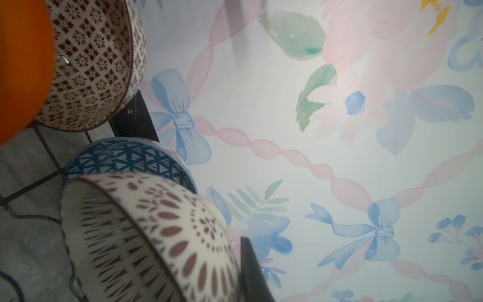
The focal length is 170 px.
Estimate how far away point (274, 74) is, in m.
0.234
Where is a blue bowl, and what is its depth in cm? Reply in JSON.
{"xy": [114, 154], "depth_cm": 16.5}
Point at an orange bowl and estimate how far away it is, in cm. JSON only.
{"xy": [27, 43], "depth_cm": 5.6}
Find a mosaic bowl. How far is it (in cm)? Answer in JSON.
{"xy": [98, 28], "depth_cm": 14.2}
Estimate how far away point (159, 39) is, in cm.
22.7
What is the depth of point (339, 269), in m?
0.358
